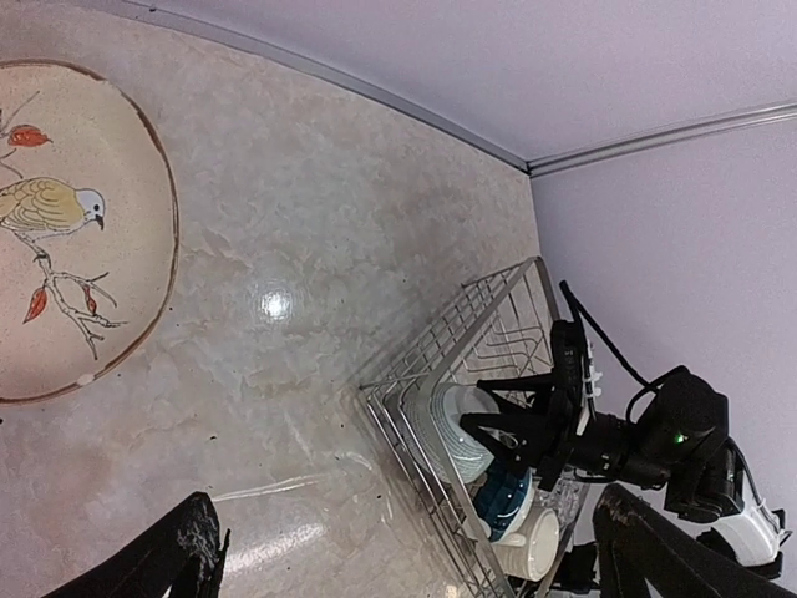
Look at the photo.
If the gripper's lateral error is its position minus the bird's, with leftward positive in the camera view, is that error negative or positive? negative
In a list sorted by decreasing x-coordinate, would an object exactly at the image centre come after or before the plate @ x=87, y=181? before
If the hand sits mid-frame, which side of it, right or left, has less room to spare because of the bird? left
